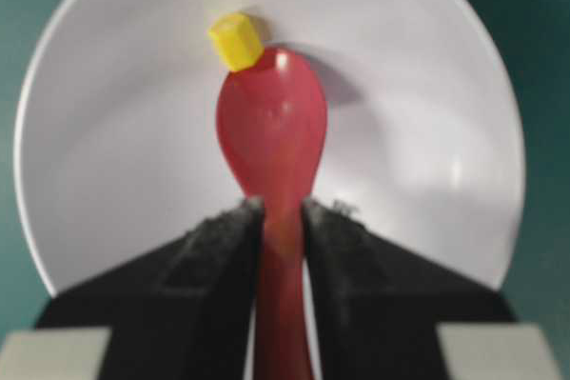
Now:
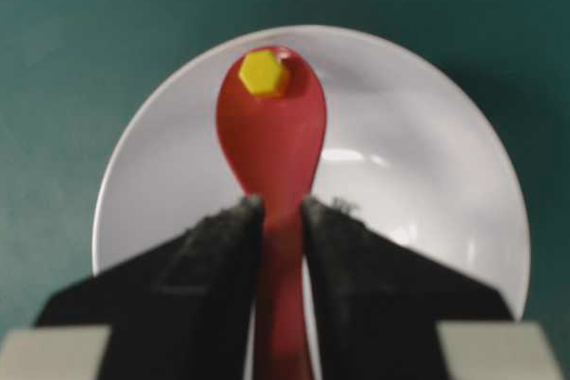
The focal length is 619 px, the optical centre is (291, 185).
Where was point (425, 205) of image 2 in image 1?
[409, 113]
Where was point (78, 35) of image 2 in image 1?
out of view
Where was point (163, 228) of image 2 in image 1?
[106, 145]
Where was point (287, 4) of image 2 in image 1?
out of view
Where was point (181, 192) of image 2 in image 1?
[125, 104]
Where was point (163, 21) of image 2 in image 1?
out of view
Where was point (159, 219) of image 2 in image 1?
[101, 136]
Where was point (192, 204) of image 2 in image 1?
[140, 117]
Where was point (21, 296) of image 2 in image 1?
out of view
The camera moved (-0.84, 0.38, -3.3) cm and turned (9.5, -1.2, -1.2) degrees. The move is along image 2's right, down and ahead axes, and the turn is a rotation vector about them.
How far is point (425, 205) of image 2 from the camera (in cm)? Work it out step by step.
Same point in image 1: (409, 113)
Lens distortion: small
With the camera's turn undone = (409, 113) rotated by (-9.5, 1.2, 1.2) degrees = (422, 219)
Shift in y = 219 - 205 = 14 px
Pixels from centre = 219 - 185 = 34 px
Depth = (focal length * move down - pixels from centre * move ahead) / shift = (619 * 0.38 - 34 * (-3.3)) / 14 = (235.22 - (-112.2)) / 14 = 347.42 / 14 = 24.8 cm
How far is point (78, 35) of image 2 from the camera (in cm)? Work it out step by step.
Same point in image 1: out of view, so can't triangulate
Estimated depth ≈ 30.9 cm
